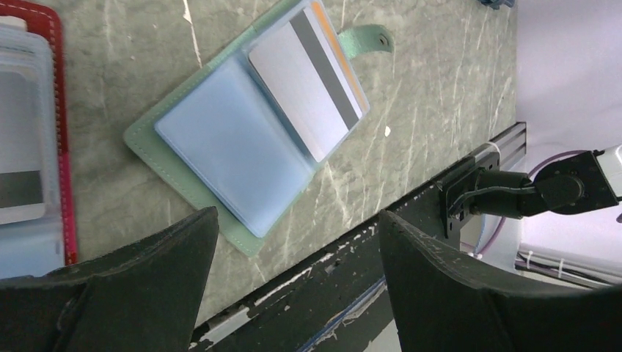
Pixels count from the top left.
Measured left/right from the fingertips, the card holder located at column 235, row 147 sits 37 mm to the left.
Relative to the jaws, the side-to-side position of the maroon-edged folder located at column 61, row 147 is 100 mm to the left.
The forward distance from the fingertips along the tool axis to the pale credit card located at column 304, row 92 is 91 mm.
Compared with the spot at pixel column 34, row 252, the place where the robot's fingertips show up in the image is higher.
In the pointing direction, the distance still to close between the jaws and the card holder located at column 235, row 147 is 47 mm.
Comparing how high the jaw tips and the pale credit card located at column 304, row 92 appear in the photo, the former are lower.
